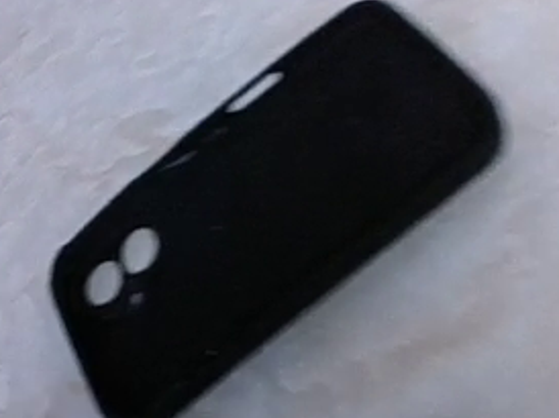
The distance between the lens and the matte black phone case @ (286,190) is 0.22 meters.
